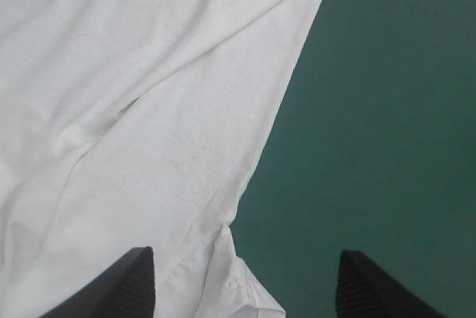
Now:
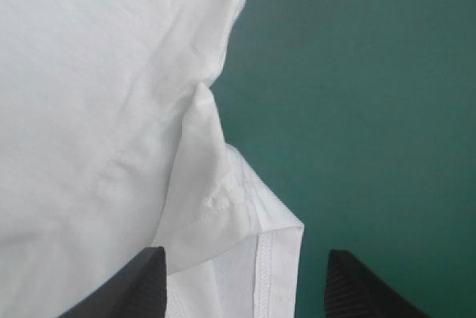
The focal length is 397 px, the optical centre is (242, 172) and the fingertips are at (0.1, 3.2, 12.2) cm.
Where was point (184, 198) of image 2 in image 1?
[213, 283]
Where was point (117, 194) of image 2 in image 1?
[179, 283]
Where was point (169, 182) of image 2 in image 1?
[206, 277]
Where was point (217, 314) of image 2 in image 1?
out of view
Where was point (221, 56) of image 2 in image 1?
[235, 211]
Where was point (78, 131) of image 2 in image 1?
[163, 248]
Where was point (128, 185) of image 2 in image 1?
[185, 278]
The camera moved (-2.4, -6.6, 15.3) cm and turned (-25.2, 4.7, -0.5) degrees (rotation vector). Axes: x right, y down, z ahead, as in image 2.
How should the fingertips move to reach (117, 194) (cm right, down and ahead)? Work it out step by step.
Match in image 1: (179, 283)
Lens distortion: small
With the camera's turn undone = (179, 283) rotated by (25.2, -4.7, 0.5) degrees = (146, 105)
Shift in y = 105 - 194 = -89 px
Pixels from centre = 105 - 172 = -67 px
Depth = (focal length * move down - pixels from centre * move ahead) / shift = (397 * (-6.6) - (-67) * 15.3) / (-89) = (-2620.2 - (-1025.1)) / (-89) = -1595.1 / (-89) = 17.9 cm
Right of the camera = (x - centre x) * depth / focal length = (117 - 242) * 17.9 / 397 = -5.6 cm
Down from the camera = (y - centre y) * depth / focal length = (194 - 172) * 17.9 / 397 = 1.0 cm
Offset = (right, down, depth) - fingertips = (-5.6, 1.0, 17.9) - (0.1, 3.2, 12.2) = (-5.7, -2.2, 5.7) cm
Would the fingertips close on that exact spot? no
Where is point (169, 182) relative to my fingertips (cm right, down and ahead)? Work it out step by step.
Match in image 1: (206, 277)
Lens distortion: small
With the camera's turn undone = (206, 277) rotated by (25.2, -4.7, 0.5) degrees = (173, 99)
Shift in y = 99 - 182 = -83 px
Pixels from centre = 99 - 172 = -73 px
Depth = (focal length * move down - pixels from centre * move ahead) / shift = (397 * (-6.6) - (-73) * 15.3) / (-83) = (-2620.2 - (-1116.9)) / (-83) = -1503.3 / (-83) = 18.1 cm
Right of the camera = (x - centre x) * depth / focal length = (169 - 242) * 18.1 / 397 = -3.3 cm
Down from the camera = (y - centre y) * depth / focal length = (182 - 172) * 18.1 / 397 = 0.5 cm
Offset = (right, down, depth) - fingertips = (-3.3, 0.5, 18.1) - (0.1, 3.2, 12.2) = (-3.4, -2.7, 5.9) cm
Would the fingertips close on that exact spot? no
